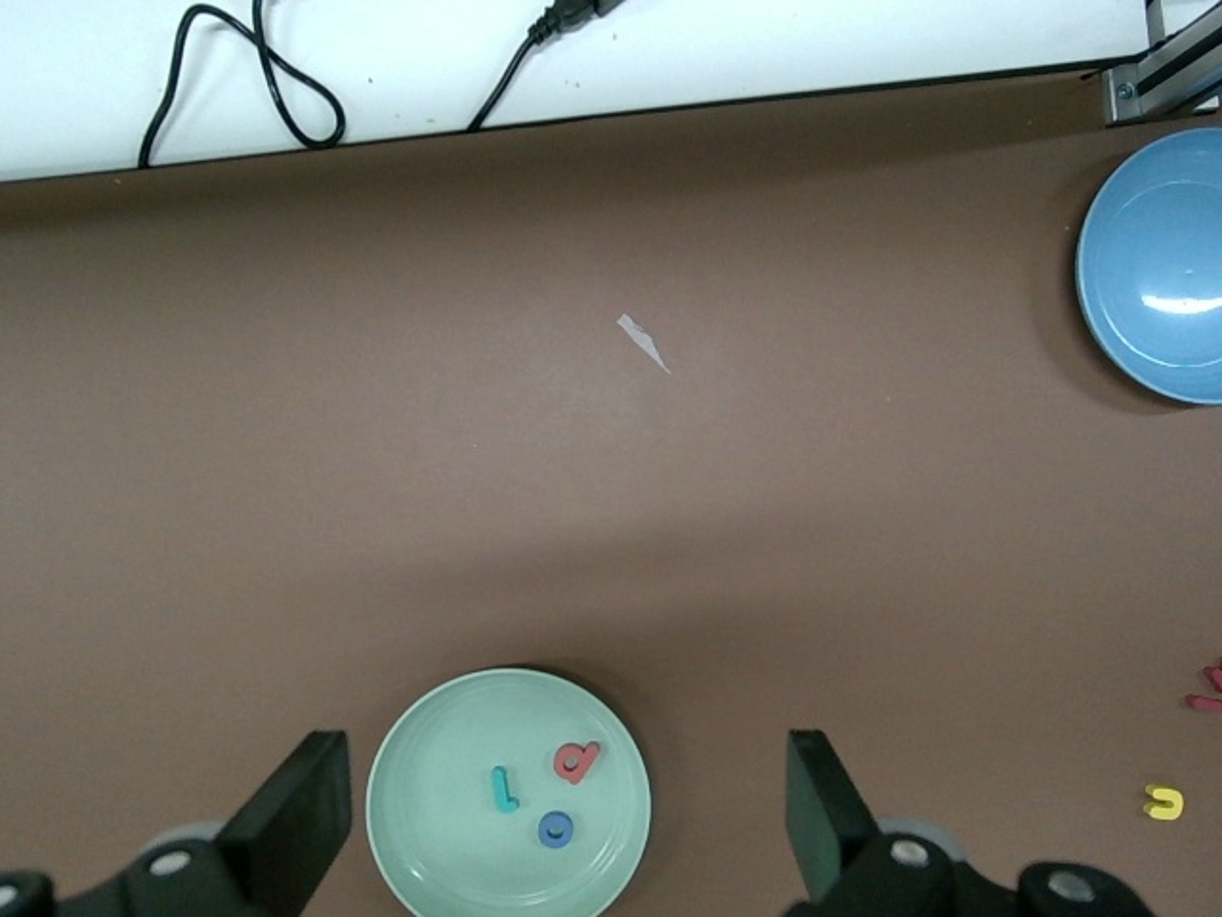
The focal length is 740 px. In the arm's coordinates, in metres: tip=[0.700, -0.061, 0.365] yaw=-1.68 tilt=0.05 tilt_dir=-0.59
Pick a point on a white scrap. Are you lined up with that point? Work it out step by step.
White scrap: at (625, 323)
Where the gripper would land: (592, 530)
Error right in the picture ~ 0.027 m
Error up in the picture ~ 0.150 m
Picture right, in the arm's axes = (cos(yaw), sin(yaw)) = (cos(-1.68), sin(-1.68)) = (-0.109, -0.994)
Picture up, in the arm's axes = (-sin(yaw), cos(yaw)) = (0.994, -0.109)
Move = error right * picture right + error up * picture up = 0.027 * (-0.109, -0.994) + 0.150 * (0.994, -0.109) = (0.146, -0.043) m
New position = tip + move = (0.700, -0.061) + (0.146, -0.043) = (0.846, -0.104) m
Length of the move = sqrt(0.146**2 + (-0.043)**2) = 0.152 m
Lined up (within 0.02 m)? 0.152 >= 0.02, so no
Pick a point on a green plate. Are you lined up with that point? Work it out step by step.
Green plate: at (461, 845)
Where the gripper would land: (592, 530)
Error right in the picture ~ -0.098 m
Error up in the picture ~ -0.224 m
Picture right, in the arm's axes = (cos(yaw), sin(yaw)) = (cos(-1.68), sin(-1.68)) = (-0.109, -0.994)
Picture up, in the arm's axes = (-sin(yaw), cos(yaw)) = (0.994, -0.109)
Move = error right * picture right + error up * picture up = -0.098 * (-0.109, -0.994) + (-0.224) * (0.994, -0.109) = (-0.212, 0.122) m
New position = tip + move = (0.700, -0.061) + (-0.212, 0.122) = (0.488, 0.061) m
Length of the move = sqrt((-0.212)**2 + 0.122**2) = 0.245 m
Lined up (within 0.02 m)? 0.245 >= 0.02, so no
